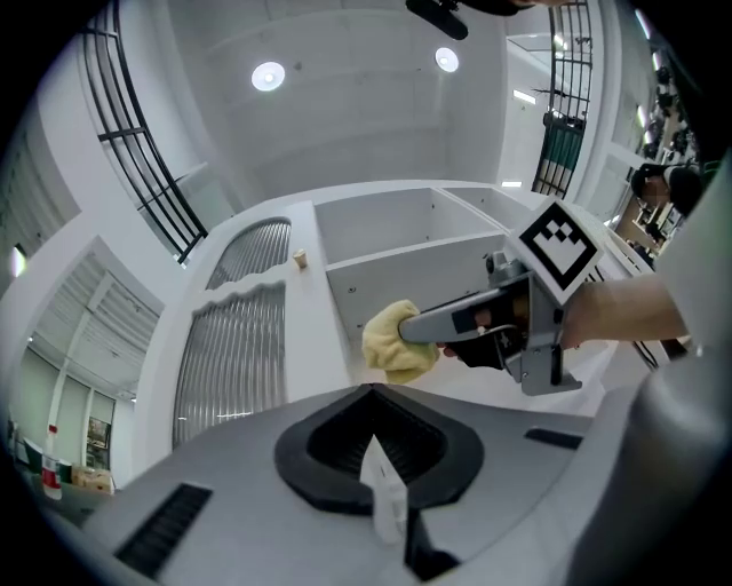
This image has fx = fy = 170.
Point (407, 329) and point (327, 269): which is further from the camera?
Point (327, 269) is further.
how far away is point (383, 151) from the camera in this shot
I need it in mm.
I'd say 2606 millimetres.
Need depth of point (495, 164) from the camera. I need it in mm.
Roughly 2955 millimetres from the viewpoint.
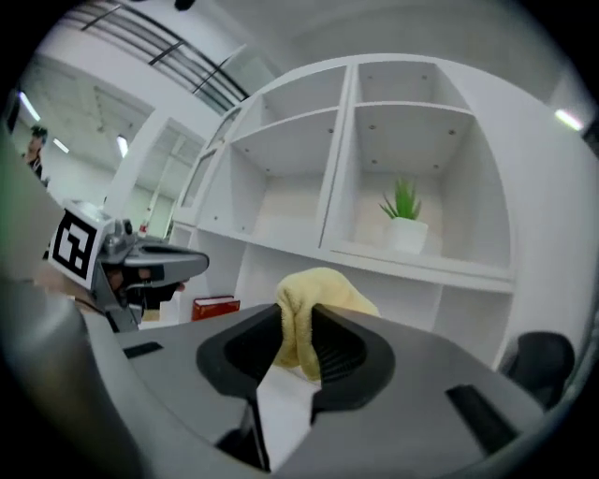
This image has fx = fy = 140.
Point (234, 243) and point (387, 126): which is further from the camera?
Point (234, 243) is further.
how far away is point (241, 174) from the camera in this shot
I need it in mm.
I'd say 499 millimetres.
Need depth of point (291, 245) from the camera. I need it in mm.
Roughly 215 millimetres from the viewpoint.
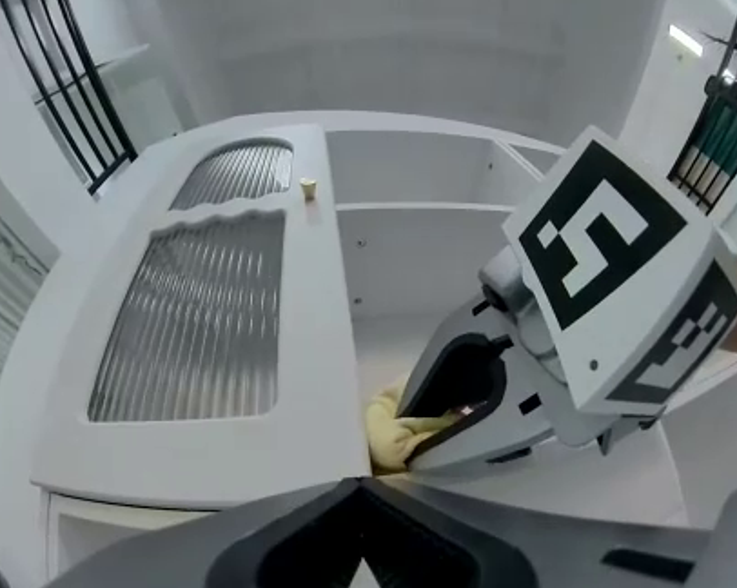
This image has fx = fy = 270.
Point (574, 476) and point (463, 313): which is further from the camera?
Point (574, 476) is further.
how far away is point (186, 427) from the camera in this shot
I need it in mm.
I'd say 154 millimetres.
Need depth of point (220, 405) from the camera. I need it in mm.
Roughly 174 millimetres from the viewpoint.
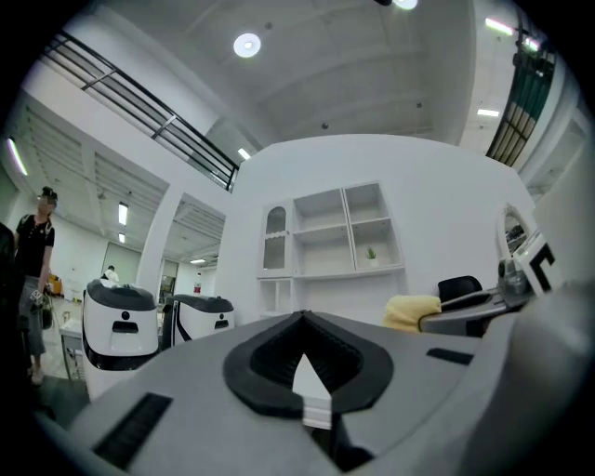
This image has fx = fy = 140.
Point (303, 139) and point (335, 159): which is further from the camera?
Point (303, 139) is further.
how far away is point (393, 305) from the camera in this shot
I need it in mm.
I'd say 163 millimetres.
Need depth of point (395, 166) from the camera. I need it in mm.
Roughly 1122 millimetres from the viewpoint.
